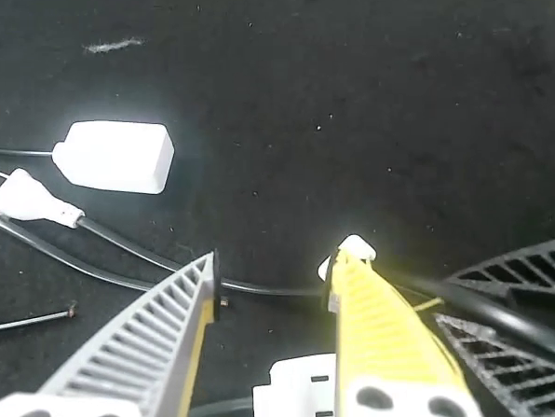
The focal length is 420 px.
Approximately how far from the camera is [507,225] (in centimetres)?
21.2

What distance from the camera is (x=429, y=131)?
0.237 meters

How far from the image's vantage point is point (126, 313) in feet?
0.300

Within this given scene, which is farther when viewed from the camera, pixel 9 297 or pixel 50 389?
pixel 9 297

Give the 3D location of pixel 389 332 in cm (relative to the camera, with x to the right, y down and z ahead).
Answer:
(2.3, 2.6, 8.9)

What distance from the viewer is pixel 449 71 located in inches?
10.21

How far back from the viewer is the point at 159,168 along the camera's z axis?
194 mm

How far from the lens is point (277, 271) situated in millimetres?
193

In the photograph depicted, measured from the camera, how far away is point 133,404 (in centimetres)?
7.2

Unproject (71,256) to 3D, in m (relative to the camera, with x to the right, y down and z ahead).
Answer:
(-0.093, 0.021, 0.189)

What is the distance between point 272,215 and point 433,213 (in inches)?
3.14

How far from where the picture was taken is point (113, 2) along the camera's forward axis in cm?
27.0

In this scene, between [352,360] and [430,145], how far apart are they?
0.176 meters

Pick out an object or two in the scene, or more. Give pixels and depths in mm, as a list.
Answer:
- rounded white block [115, 157]: 192 mm
- outlet socket [295, 402]: 154 mm

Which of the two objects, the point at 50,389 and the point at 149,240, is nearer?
the point at 50,389

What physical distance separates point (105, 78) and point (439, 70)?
197mm

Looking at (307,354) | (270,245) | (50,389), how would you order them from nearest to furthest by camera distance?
(50,389) → (307,354) → (270,245)
